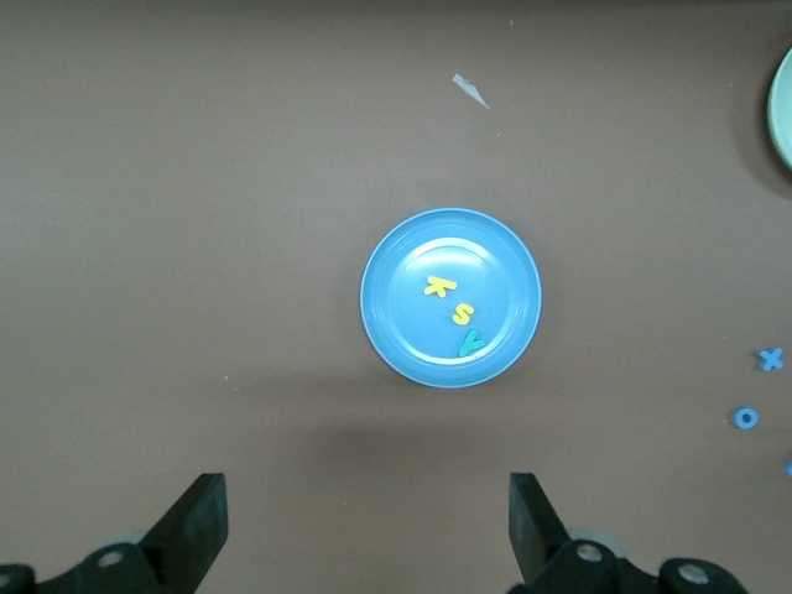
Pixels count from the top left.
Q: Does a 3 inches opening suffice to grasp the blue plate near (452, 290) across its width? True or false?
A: False
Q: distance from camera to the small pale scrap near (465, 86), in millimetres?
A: 538 millimetres
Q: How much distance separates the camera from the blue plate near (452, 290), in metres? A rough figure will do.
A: 0.54 metres
